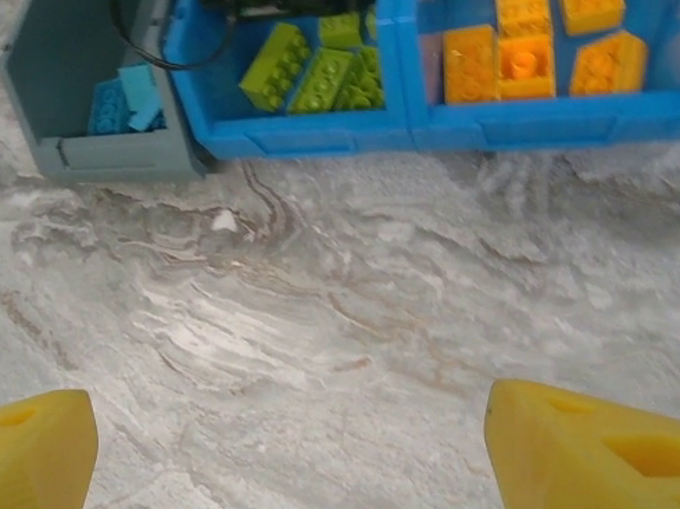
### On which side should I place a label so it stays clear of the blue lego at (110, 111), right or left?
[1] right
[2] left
[1]

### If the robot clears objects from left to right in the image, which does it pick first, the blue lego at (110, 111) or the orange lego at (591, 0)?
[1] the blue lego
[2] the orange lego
[1]

